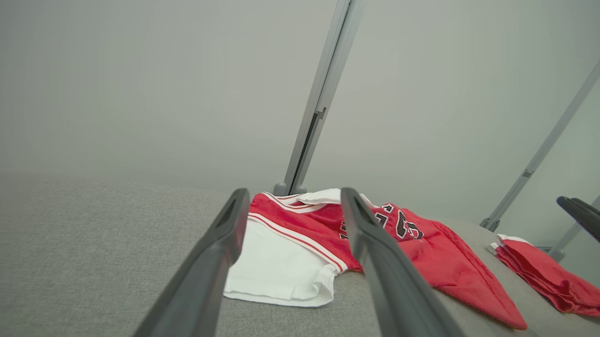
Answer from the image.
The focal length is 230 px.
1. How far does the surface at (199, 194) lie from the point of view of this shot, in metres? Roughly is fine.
0.36
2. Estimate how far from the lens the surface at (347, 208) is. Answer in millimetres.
94
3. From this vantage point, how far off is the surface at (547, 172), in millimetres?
1015
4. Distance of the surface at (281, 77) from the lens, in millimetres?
602
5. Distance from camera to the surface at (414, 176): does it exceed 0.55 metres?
Yes
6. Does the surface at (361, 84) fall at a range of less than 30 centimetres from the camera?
No
